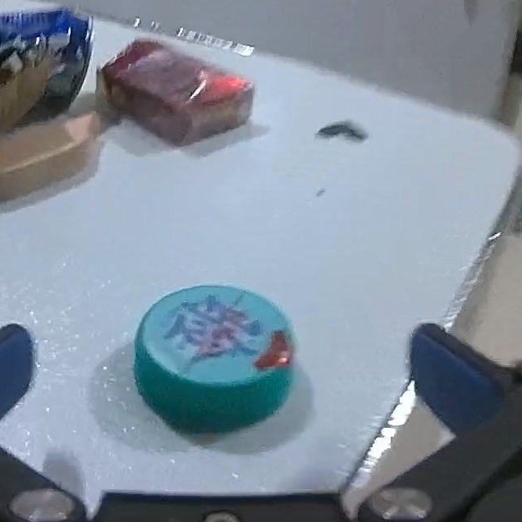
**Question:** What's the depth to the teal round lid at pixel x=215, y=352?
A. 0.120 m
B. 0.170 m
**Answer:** B. 0.170 m

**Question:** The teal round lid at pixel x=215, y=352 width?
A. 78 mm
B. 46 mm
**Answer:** B. 46 mm

